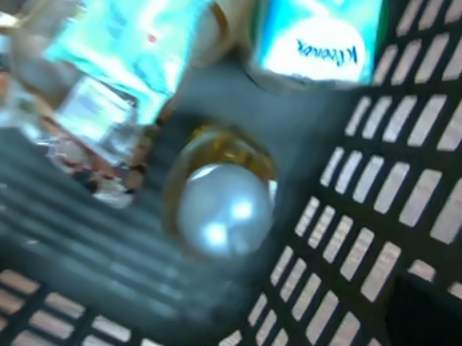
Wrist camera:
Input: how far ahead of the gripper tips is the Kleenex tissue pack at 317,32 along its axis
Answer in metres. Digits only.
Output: 0.114
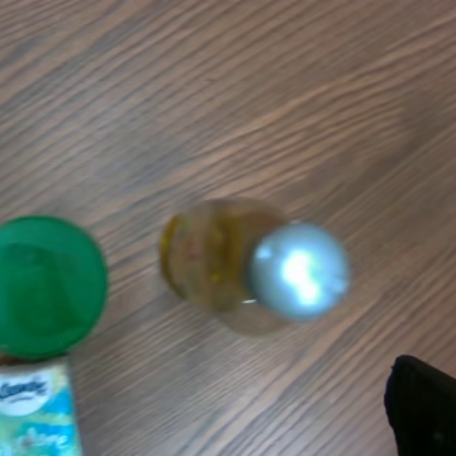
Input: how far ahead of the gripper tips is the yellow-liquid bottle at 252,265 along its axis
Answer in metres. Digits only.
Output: 0.042
